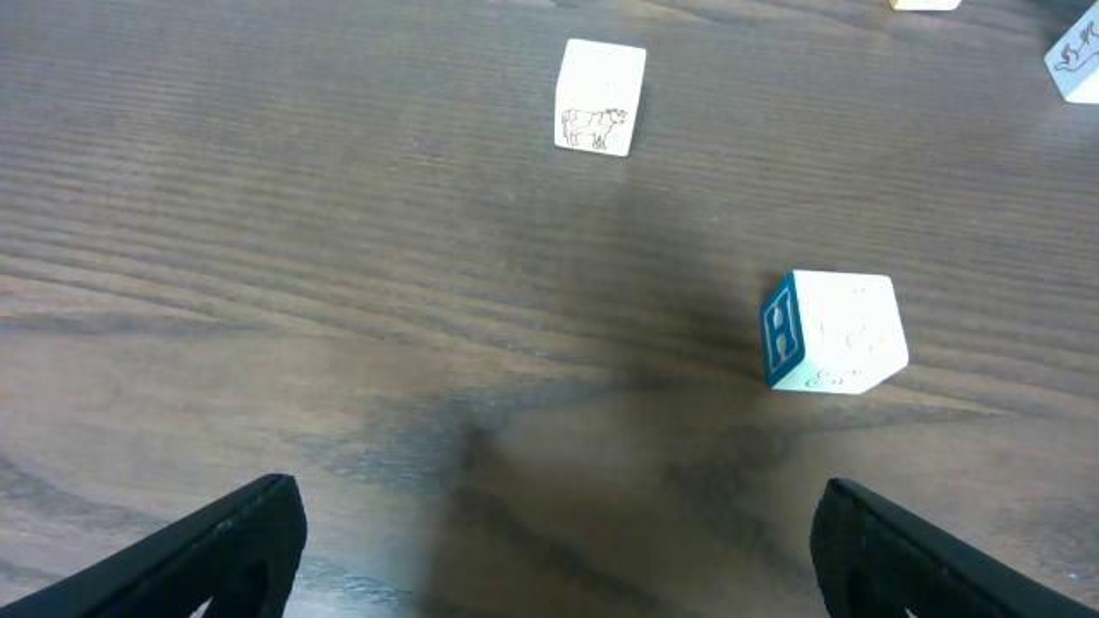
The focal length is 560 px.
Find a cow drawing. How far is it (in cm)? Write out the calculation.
Location: (581, 122)
Edges: (562, 128), (612, 128)
Size in pixels = 612 - 562 = 50 px
True size ~ 2.0 cm
Distance from the camera = focal length * true size / size in pixels = 560 * 2.0 / 50 = 22.4 cm
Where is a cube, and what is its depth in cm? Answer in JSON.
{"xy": [830, 316], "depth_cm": 16.5}
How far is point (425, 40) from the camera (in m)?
0.25
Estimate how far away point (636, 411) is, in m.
0.18
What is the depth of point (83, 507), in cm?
16.9
